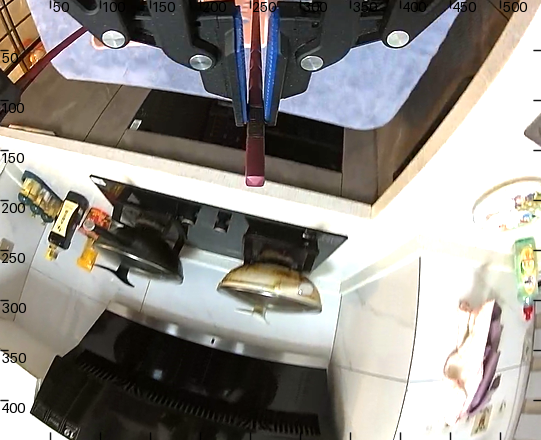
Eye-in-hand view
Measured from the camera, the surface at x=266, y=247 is 86.7 centimeters away.
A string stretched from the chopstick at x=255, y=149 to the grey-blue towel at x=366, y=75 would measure 34.5 centimeters.
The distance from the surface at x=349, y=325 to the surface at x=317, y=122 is 71.1 centimeters.
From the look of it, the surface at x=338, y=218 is 64.1 centimeters from the camera.
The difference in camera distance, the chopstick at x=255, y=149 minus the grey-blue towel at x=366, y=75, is -25.0 centimeters.
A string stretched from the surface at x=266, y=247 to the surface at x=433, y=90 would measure 63.6 centimeters.
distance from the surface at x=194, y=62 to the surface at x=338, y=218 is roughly 59.7 centimeters
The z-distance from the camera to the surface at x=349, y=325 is 95.9 centimeters.
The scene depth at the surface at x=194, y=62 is 7.3 centimeters.
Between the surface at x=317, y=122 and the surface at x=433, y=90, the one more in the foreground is the surface at x=433, y=90.
